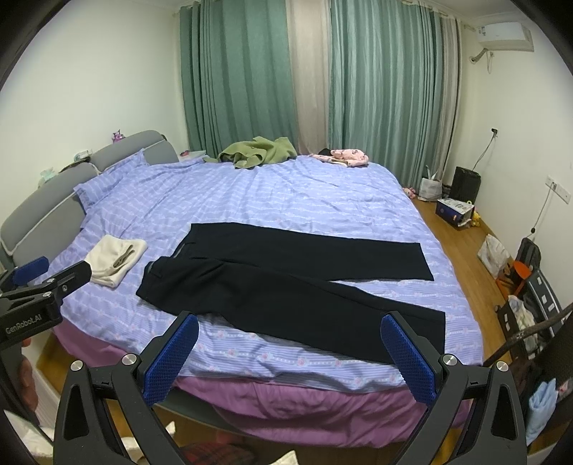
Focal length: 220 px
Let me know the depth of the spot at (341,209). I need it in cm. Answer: Roughly 94.8 cm
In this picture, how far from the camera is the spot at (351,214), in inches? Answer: Roughly 36.3 in
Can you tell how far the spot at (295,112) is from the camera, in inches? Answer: Roughly 81.2 in
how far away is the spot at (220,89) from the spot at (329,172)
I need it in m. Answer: Roughly 1.778 m
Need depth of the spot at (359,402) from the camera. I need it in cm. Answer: Roughly 39.3 cm
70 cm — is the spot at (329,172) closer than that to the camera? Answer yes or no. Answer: No
